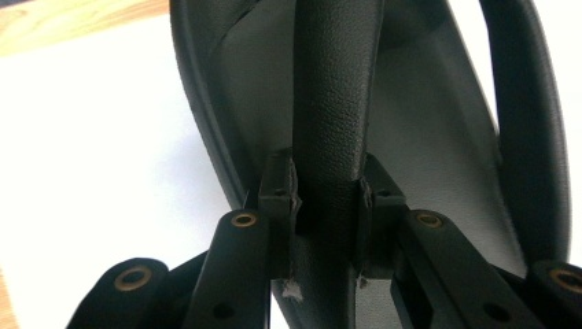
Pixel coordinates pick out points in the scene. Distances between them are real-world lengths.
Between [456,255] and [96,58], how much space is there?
360mm

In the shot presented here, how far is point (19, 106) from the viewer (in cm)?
29.5

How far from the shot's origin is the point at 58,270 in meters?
0.29

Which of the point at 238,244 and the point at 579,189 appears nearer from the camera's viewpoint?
the point at 238,244

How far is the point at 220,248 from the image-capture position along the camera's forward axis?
62 millimetres

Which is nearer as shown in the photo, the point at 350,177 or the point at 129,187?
the point at 350,177

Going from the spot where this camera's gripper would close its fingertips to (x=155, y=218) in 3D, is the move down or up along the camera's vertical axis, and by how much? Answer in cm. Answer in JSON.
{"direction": "down", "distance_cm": 4.6}

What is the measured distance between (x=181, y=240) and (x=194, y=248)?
0.049 ft

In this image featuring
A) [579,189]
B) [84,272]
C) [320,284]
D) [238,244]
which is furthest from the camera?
[579,189]

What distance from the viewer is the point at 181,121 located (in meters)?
0.30

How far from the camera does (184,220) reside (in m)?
0.30

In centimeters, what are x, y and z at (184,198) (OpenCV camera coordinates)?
(-10.7, 3.4, 30.0)

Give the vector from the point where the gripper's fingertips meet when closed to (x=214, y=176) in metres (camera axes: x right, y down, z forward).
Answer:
(-0.087, 0.004, 0.190)

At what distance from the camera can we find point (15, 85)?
0.30m

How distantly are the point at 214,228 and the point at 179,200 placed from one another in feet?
0.15

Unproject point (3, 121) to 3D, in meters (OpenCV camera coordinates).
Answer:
(-0.285, -0.043, 0.293)

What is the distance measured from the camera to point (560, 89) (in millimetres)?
339

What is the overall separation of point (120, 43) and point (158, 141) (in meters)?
0.11

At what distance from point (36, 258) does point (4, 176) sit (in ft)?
0.28

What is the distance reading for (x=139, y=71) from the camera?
305 mm

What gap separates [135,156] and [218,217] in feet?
0.34

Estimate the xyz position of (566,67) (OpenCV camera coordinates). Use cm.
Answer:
(31.6, -11.2, 34.0)

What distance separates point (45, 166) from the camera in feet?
0.96

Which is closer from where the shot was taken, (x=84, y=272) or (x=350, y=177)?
(x=350, y=177)

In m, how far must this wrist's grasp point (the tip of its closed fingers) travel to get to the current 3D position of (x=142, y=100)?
0.26

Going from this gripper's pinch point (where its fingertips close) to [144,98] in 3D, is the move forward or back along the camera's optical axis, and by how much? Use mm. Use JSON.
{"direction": "forward", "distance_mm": 190}

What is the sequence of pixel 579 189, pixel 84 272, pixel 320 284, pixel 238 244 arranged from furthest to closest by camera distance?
1. pixel 579 189
2. pixel 84 272
3. pixel 320 284
4. pixel 238 244
